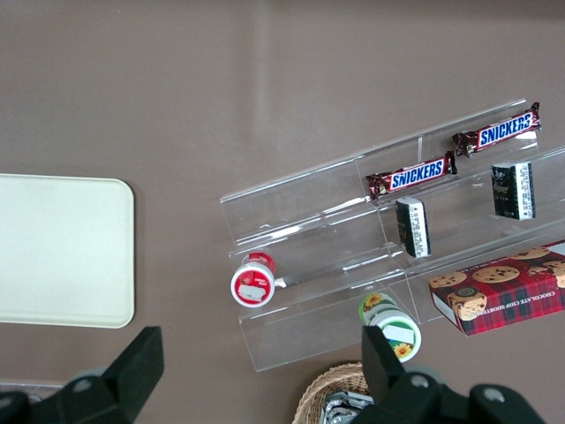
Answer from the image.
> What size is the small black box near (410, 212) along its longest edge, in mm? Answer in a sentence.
The maximum extent of the small black box near (410, 212) is roughly 78 mm.
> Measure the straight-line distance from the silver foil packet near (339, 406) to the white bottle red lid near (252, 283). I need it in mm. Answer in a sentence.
A string stretched from the silver foil packet near (339, 406) to the white bottle red lid near (252, 283) would measure 298 mm.
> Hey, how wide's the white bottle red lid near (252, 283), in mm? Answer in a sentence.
Width-wise, the white bottle red lid near (252, 283) comes in at 51 mm.
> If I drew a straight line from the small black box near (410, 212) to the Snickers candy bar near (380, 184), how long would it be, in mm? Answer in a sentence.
From the small black box near (410, 212) to the Snickers candy bar near (380, 184) it is 78 mm.
